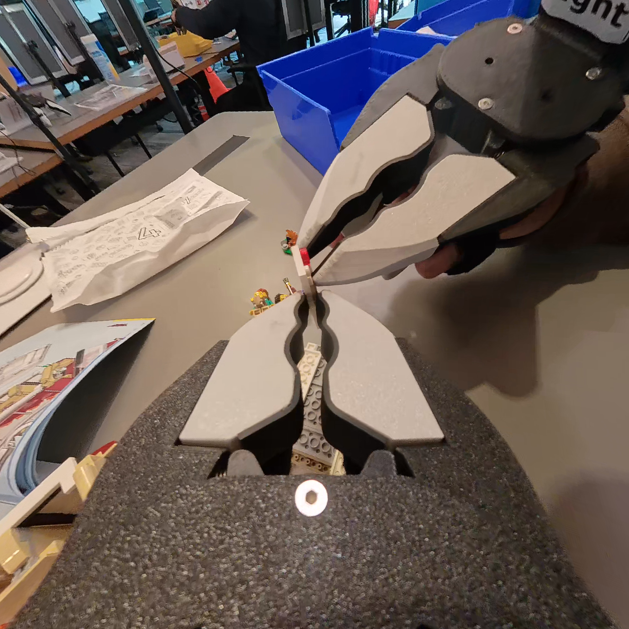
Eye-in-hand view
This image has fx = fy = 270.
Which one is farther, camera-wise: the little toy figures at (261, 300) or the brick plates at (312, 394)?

little toy figures

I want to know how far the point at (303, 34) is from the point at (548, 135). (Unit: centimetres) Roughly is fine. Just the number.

192

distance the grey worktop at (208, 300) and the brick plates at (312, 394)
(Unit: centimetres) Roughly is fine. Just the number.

16

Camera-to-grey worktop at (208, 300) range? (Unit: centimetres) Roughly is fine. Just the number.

29

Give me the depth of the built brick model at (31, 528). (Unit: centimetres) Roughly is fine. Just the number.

13

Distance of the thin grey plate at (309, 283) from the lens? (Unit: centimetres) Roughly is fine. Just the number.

12

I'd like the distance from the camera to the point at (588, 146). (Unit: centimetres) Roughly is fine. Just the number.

11

